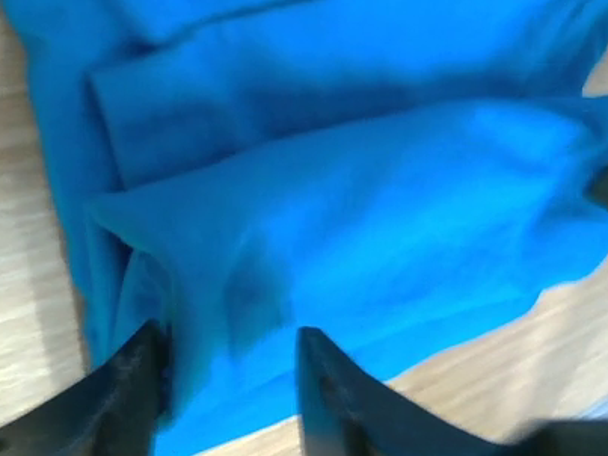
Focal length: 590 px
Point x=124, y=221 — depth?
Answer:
Roughly 14 cm from the viewpoint.
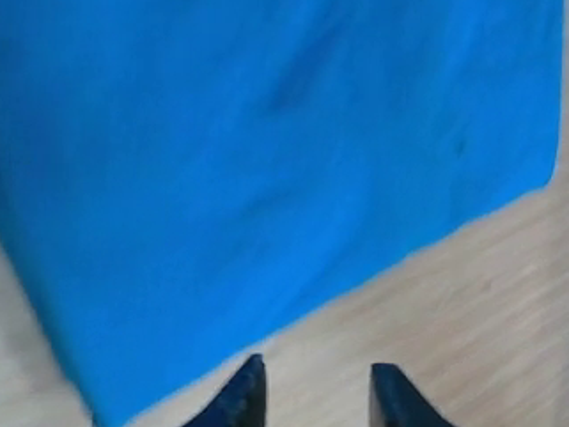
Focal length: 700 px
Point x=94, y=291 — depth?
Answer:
Roughly 19 cm from the viewpoint.
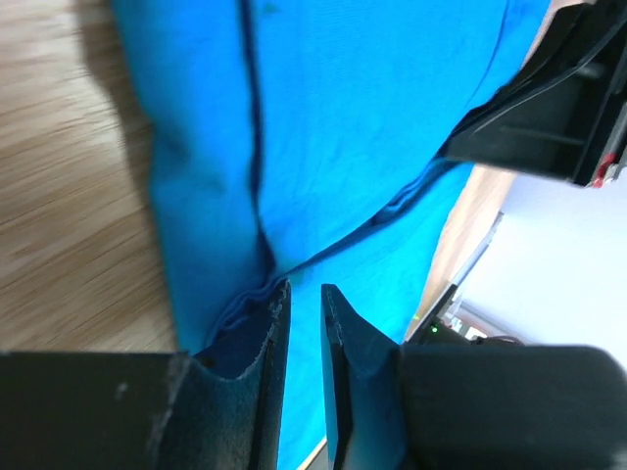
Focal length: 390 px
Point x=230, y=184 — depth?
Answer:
Roughly 10 cm from the viewpoint.
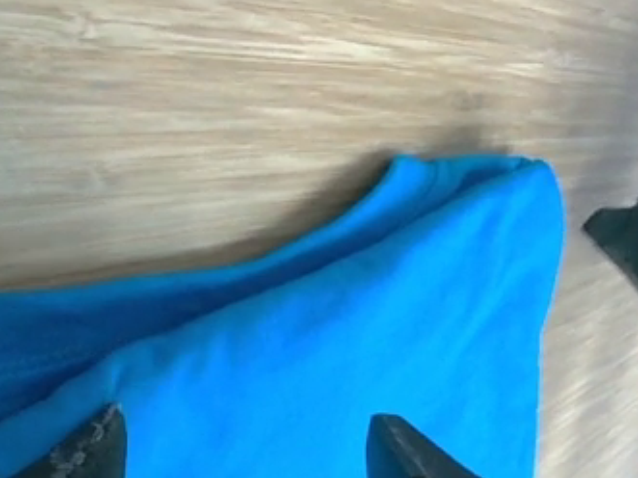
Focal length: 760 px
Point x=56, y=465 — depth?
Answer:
Roughly 11 cm from the viewpoint.
